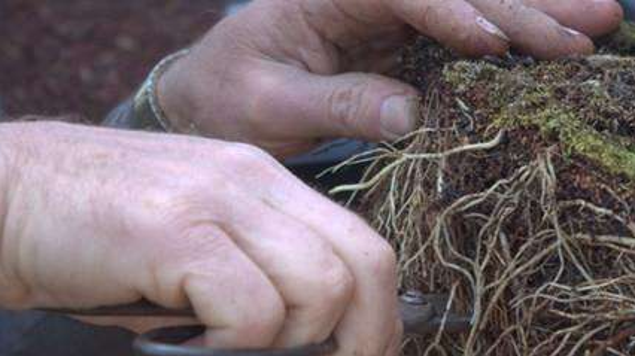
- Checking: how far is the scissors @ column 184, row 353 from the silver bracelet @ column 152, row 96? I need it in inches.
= 15.7
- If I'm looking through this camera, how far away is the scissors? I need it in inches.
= 29.1
